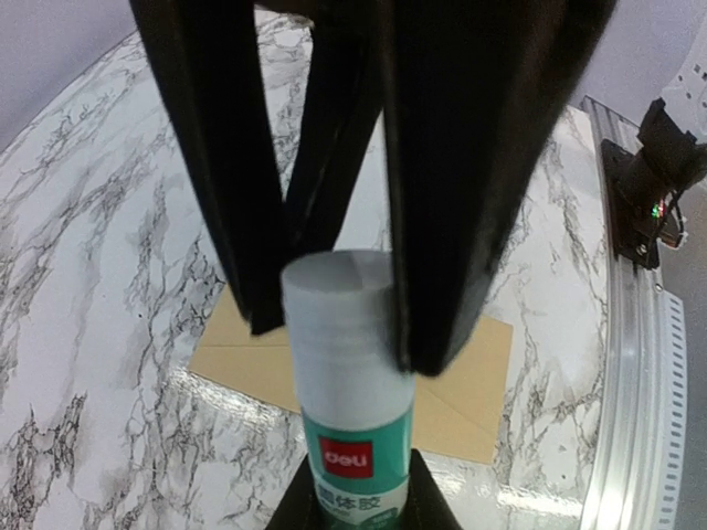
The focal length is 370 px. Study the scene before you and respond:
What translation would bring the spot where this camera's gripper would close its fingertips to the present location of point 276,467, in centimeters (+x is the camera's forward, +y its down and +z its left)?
(12.0, 7.2, 5.5)

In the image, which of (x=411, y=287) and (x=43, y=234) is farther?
(x=43, y=234)

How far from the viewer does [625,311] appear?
0.986ft

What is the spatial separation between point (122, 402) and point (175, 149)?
0.24 m

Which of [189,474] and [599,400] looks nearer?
[189,474]

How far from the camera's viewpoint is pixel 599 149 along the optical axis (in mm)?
414

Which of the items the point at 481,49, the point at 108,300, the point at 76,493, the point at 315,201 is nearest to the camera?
the point at 481,49

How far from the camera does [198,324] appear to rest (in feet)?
0.82

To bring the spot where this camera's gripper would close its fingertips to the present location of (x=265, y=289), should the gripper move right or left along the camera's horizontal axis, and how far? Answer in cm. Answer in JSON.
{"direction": "left", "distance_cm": 1.6}

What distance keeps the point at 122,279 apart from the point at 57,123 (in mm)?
274

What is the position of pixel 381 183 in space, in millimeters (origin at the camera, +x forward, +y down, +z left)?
(328, -79, -19)

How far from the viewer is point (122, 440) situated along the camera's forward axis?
203 mm

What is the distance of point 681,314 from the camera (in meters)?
0.31

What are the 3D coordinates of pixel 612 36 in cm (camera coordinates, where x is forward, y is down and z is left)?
(38.7, -34.7, -37.2)

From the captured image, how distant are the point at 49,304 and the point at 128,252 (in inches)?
3.42

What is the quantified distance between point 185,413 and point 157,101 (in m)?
0.34

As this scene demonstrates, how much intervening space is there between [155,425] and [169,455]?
0.02m

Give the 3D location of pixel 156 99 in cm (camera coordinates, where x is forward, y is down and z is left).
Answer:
(35.6, -20.0, 23.6)

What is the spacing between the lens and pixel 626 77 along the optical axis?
429mm

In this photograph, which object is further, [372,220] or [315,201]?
[372,220]

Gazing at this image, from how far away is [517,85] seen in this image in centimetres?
2.5

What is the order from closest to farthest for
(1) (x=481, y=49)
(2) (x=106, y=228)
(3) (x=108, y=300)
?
(1) (x=481, y=49) → (3) (x=108, y=300) → (2) (x=106, y=228)

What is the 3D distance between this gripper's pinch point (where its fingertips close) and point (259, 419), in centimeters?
15.6

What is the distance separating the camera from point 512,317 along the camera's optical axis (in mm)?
283

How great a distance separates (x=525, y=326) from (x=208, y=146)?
0.944 ft

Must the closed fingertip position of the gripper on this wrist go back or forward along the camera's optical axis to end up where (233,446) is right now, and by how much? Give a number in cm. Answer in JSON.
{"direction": "forward", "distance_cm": 12.2}

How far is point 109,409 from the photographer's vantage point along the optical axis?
0.21m
